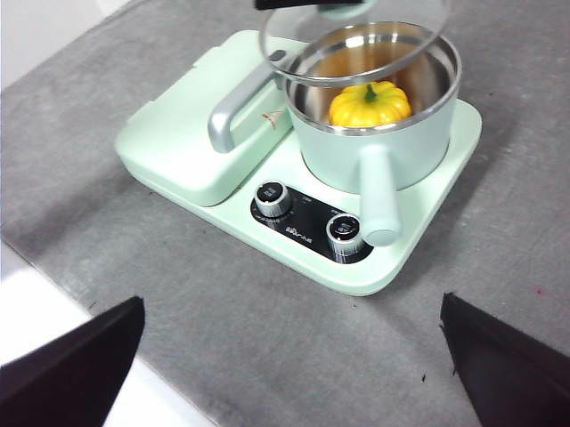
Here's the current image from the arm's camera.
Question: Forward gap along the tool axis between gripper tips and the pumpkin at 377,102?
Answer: 0.295 m

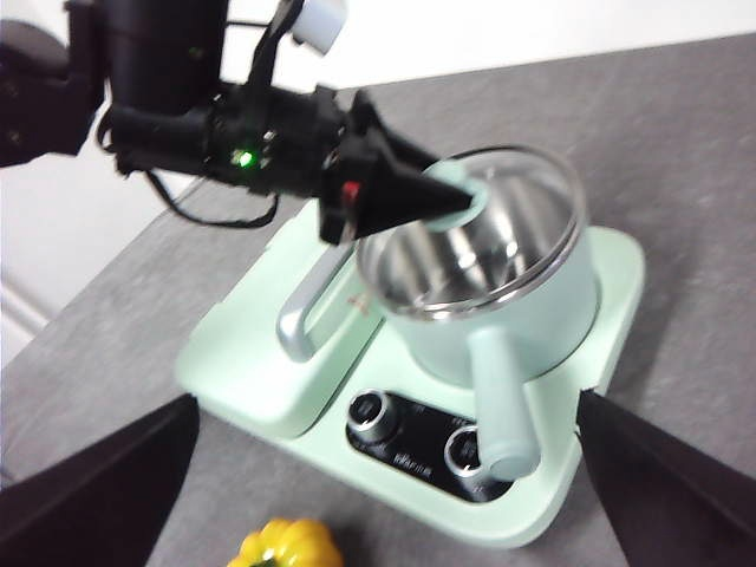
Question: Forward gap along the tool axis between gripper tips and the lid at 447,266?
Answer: 0.264 m

